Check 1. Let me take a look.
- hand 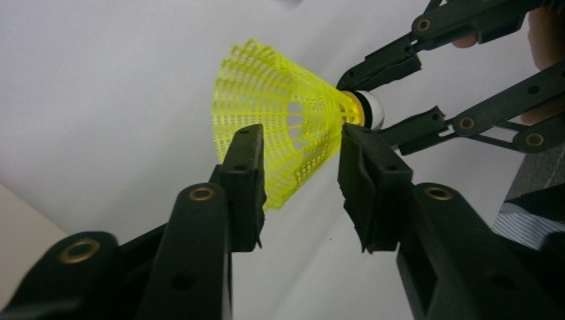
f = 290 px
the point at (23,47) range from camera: 21.3 centimeters
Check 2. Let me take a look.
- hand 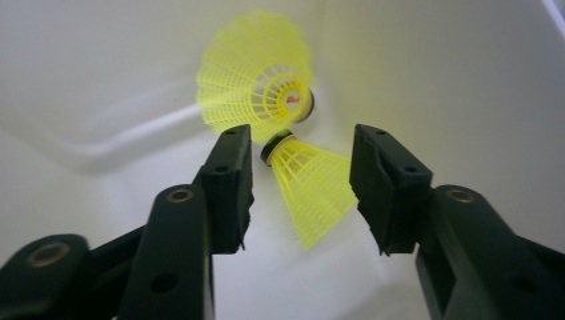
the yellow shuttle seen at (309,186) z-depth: 16.6 centimeters
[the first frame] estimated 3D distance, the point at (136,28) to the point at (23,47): 8.0 centimeters
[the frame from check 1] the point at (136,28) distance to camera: 23.1 centimeters
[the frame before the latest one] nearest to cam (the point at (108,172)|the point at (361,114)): the point at (361,114)
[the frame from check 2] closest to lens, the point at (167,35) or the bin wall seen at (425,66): the point at (167,35)
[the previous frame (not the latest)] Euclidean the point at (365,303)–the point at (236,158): 19.8 centimeters
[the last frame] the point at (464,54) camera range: 24.8 centimeters
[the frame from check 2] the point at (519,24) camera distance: 26.1 centimeters
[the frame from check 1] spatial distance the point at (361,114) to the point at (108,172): 18.0 centimeters
